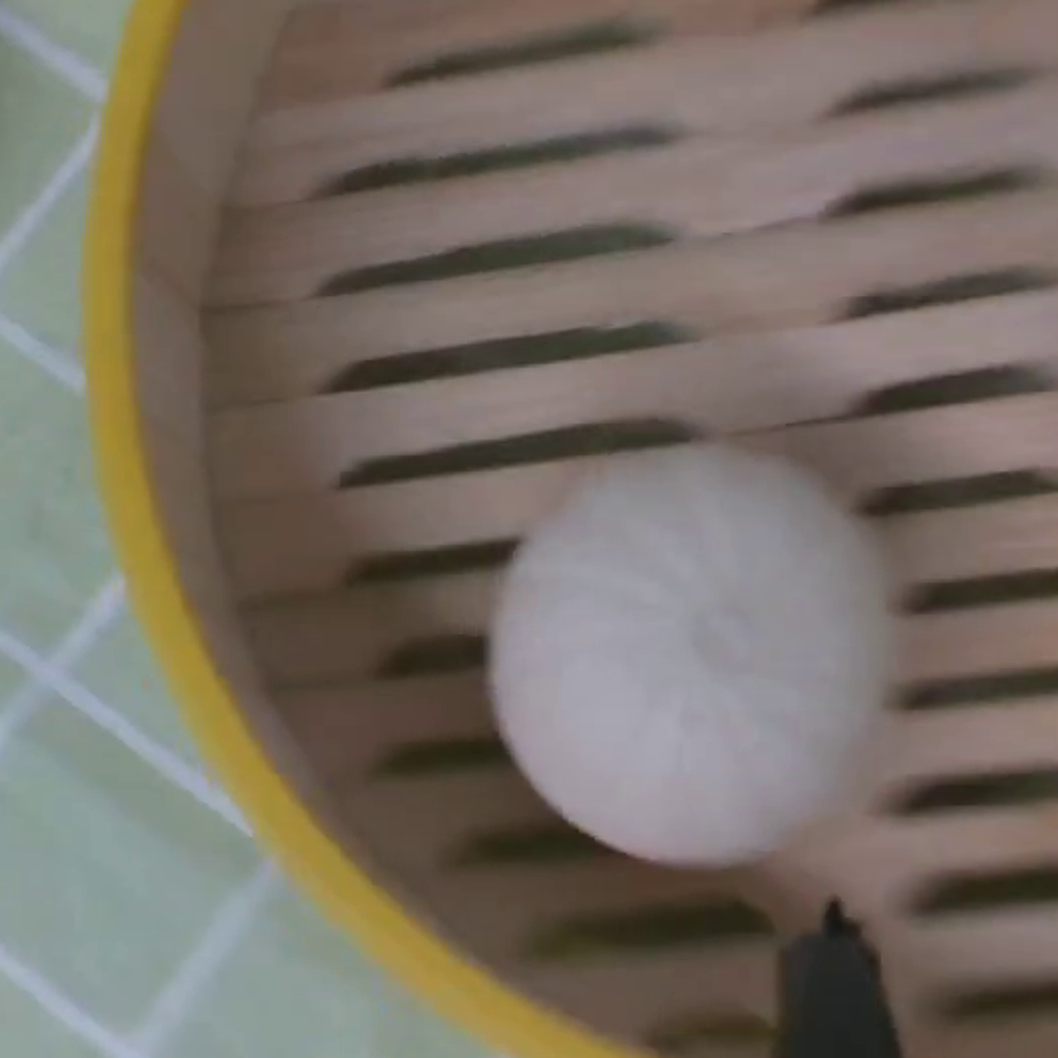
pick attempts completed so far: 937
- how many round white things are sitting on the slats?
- just one
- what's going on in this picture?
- a round white bun sits on the slatted wooden base of a round container with a yellow rim, on a green tiled surface, with a dark gripper tip at the bottom edge.
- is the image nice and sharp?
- no, it's rather soft and blurry, with fairly dull lighting.
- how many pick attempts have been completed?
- 937 attempts
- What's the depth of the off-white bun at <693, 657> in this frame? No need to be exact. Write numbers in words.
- Two hundred twenty-one millimetres
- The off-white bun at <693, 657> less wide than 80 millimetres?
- Yep
